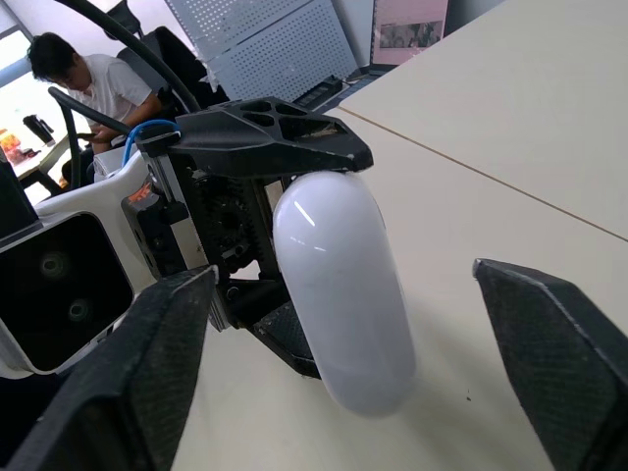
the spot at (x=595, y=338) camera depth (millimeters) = 61
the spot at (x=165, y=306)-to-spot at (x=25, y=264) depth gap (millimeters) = 47
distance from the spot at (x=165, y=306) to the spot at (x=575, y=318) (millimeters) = 73
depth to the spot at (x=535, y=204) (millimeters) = 291
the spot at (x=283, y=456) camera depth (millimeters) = 231
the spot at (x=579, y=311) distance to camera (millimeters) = 66
